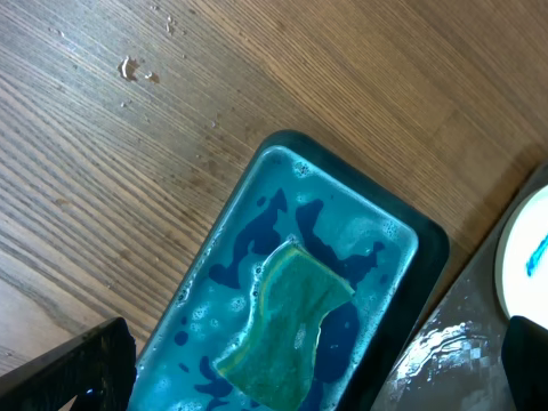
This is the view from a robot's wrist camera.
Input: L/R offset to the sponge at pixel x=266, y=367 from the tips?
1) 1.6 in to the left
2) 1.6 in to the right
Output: 1)
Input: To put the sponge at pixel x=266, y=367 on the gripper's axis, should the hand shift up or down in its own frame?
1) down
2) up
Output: 1)
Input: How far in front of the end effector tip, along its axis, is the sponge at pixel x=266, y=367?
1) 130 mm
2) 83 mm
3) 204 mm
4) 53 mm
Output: 1)
